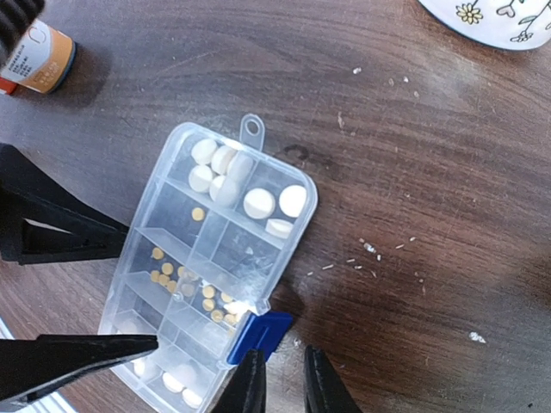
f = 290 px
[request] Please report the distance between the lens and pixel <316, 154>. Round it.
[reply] Approximately 5 in.
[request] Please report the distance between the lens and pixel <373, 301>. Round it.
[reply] Approximately 4 in.
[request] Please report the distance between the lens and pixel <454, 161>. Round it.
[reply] Approximately 4 in.
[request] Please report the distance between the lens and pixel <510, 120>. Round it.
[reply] Approximately 4 in.
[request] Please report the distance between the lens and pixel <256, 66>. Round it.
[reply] Approximately 5 in.
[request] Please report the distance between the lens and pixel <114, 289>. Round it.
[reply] Approximately 5 in.
